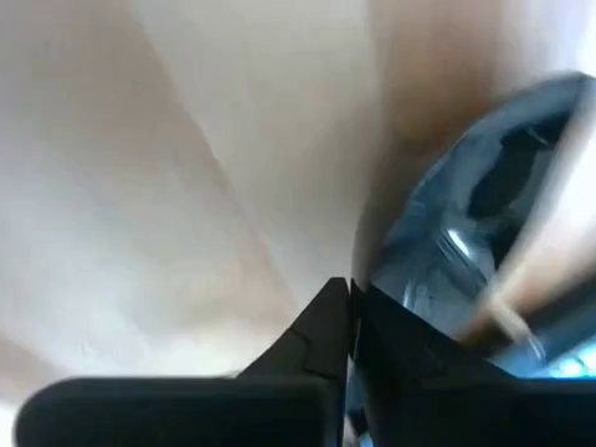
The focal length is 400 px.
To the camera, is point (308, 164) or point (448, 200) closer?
point (308, 164)

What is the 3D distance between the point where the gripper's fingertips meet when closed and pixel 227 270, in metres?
0.035

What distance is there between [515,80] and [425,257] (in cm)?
6.2

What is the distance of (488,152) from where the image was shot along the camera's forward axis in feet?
0.408

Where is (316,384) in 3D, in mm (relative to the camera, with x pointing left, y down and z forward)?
(-2, 14, 35)

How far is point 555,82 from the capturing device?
0.389 ft

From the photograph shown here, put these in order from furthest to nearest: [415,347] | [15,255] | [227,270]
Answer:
1. [227,270]
2. [15,255]
3. [415,347]

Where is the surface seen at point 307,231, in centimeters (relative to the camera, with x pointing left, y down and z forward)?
(-0.3, 0.2, 11.7)

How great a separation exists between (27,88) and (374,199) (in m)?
0.086

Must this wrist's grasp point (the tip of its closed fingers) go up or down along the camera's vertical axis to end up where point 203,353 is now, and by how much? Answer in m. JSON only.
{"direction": "down", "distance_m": 0.023}

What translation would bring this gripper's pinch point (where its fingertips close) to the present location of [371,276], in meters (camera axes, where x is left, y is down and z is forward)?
(-0.011, -0.001, 0.028)

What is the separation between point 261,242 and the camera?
0.373ft

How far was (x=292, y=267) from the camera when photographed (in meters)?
0.124

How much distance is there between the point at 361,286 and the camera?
0.326ft

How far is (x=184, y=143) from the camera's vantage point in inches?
3.50

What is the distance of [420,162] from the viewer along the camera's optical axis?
117 mm

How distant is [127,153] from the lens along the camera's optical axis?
0.086m

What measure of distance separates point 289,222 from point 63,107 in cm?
5.9

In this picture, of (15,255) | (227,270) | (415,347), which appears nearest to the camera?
(415,347)

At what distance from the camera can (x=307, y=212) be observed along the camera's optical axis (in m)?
0.113

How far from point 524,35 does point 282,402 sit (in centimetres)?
11.3

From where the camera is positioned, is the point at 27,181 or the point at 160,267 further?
the point at 160,267

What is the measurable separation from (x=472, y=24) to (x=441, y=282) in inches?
3.45

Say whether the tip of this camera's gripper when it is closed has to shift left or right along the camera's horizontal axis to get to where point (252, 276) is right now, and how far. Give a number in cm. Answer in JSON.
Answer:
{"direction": "left", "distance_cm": 2.7}

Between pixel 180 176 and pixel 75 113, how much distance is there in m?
0.024

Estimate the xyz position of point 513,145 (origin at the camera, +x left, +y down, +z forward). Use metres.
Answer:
(-0.069, -0.025, 0.126)
